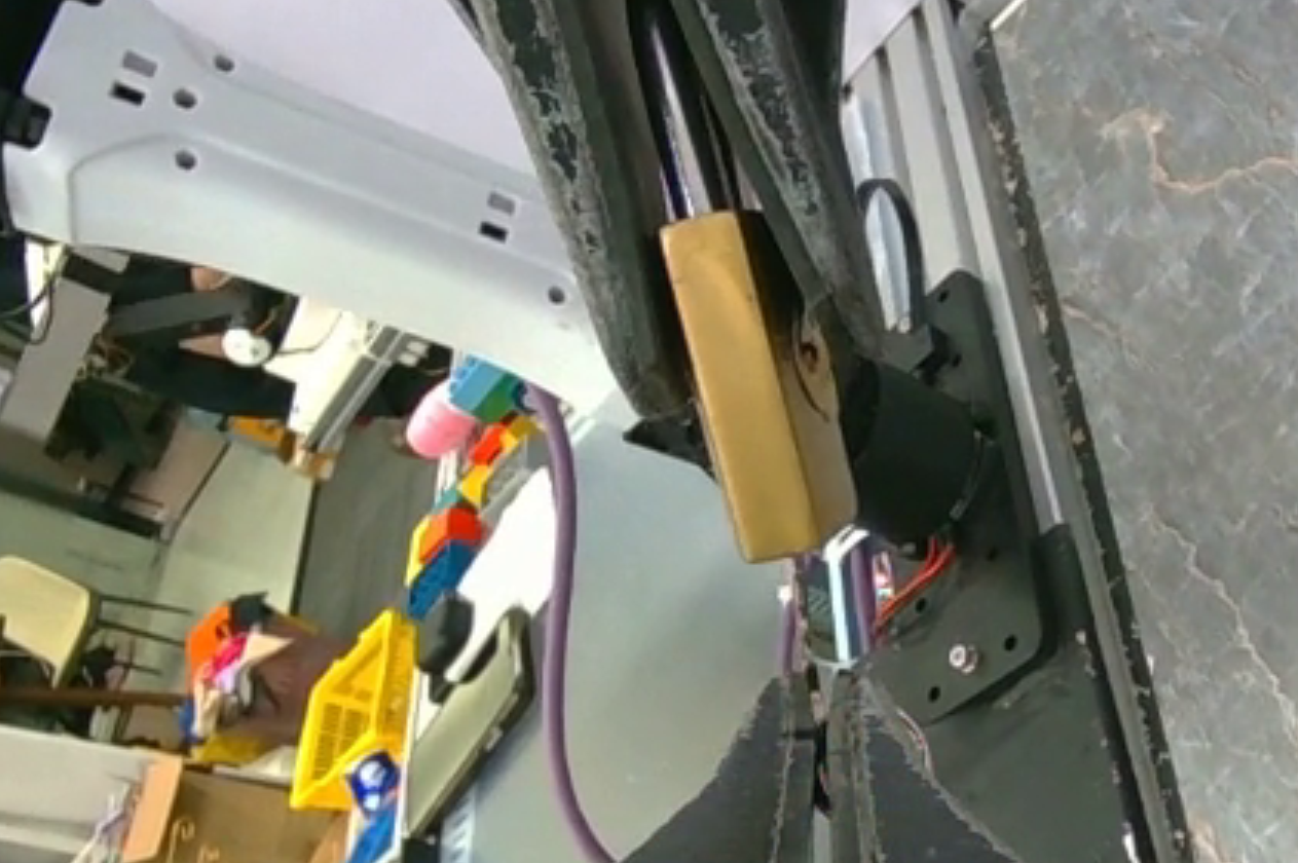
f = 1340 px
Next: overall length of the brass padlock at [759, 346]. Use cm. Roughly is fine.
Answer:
3
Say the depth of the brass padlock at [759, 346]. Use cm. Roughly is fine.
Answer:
12
